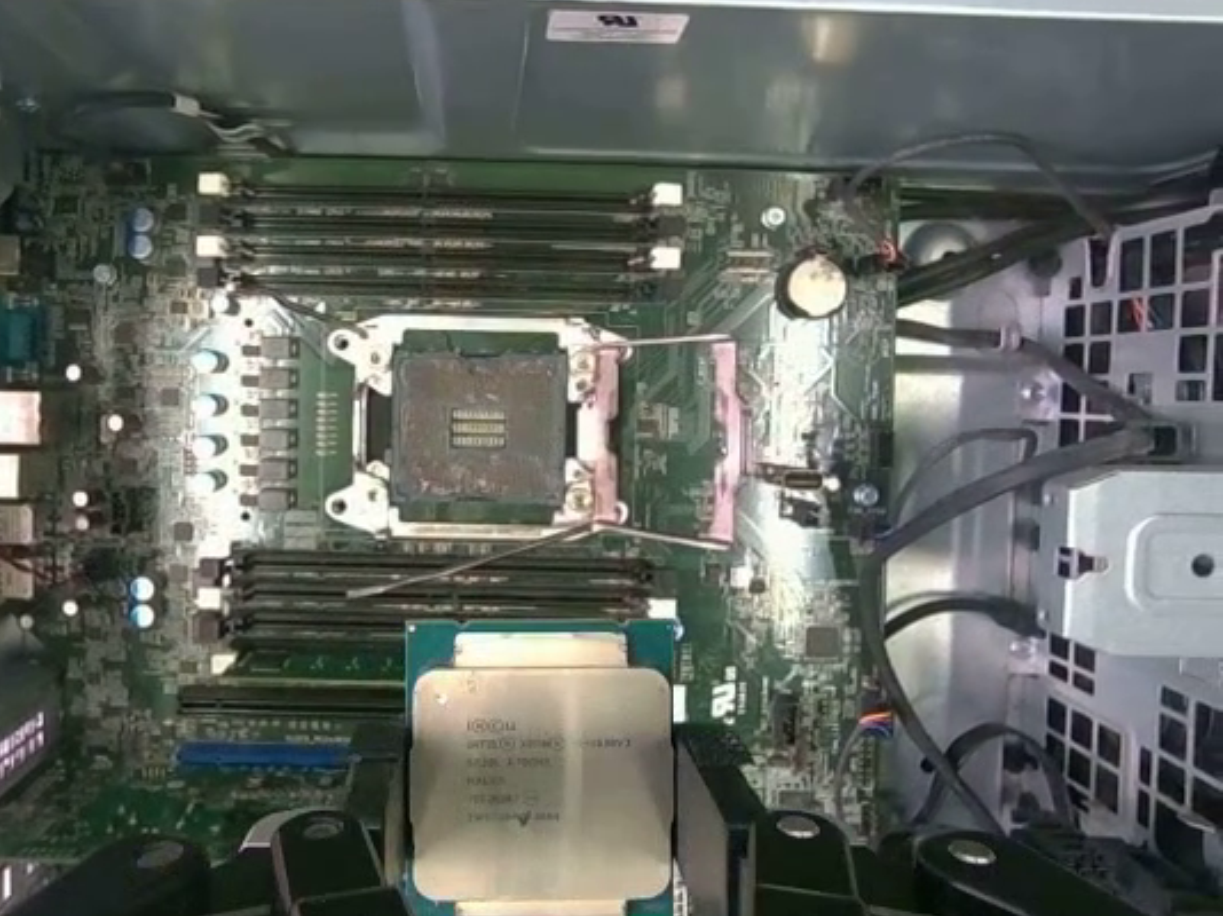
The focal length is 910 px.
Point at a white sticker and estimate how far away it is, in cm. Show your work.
Position in the image: (656, 28)
Opposite edges: (548, 24), (683, 30)
Apparent size = sqrt((683 - 548)**2 + (30 - 24)**2) = 135 px
True size ~ 3.0 cm
Depth = focal length * true size / apparent size = 910 * 3.0 / 135 = 20.2 cm
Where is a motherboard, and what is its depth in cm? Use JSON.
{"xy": [298, 411], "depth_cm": 31.2}
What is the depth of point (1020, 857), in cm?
9.9
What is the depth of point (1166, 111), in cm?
23.8
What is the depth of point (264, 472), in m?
0.310
